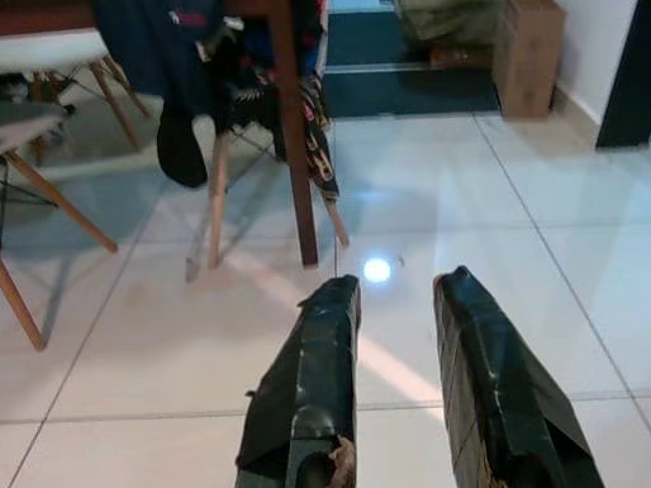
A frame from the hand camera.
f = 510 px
camera to the spot at pixel [56, 349] distance pls
(in cm) A rough figure will do. Roughly 118 cm.
What distance is the spot at pixel [61, 350] from the camera at? (in cm) A rough figure will do. Roughly 118 cm.
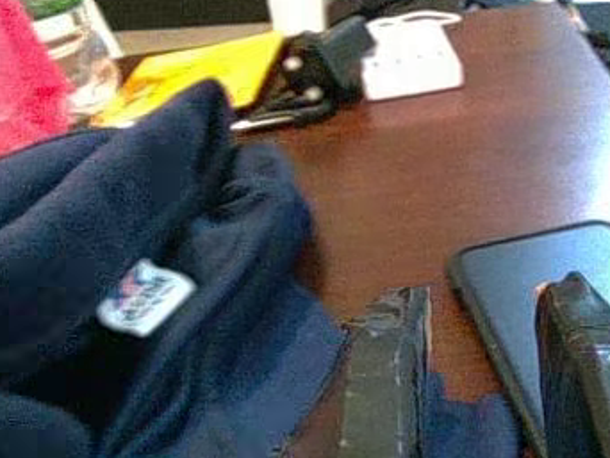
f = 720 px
camera to the spot at pixel [453, 214] distance pls
(in cm) A rough figure will do. Roughly 33 cm.
What distance is the spot at pixel [352, 195] from the camera at? (in cm) A rough figure will do. Roughly 36 cm.
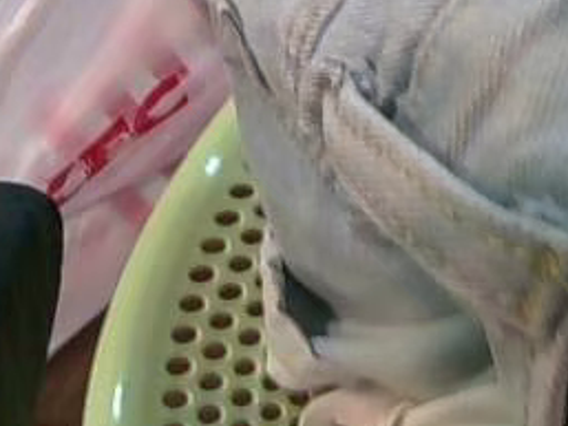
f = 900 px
camera to the spot at pixel [16, 416] distance pls
(in cm) A rough figure will do. Roughly 9 cm.
What distance is the spot at pixel [91, 65] from the camera at? (in cm) A rough figure will do. Roughly 40 cm.
